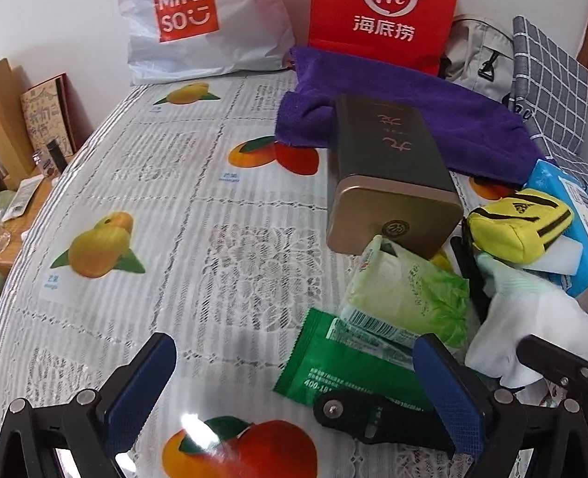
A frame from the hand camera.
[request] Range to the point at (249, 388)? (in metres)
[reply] 0.139m
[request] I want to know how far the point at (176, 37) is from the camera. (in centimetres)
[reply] 28.1cm
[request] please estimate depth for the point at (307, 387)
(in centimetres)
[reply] 13.9cm
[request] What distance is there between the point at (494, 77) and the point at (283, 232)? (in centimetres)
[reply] 48.6cm
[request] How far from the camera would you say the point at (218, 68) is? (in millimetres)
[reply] 341mm
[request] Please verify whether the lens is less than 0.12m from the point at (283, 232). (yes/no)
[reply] no
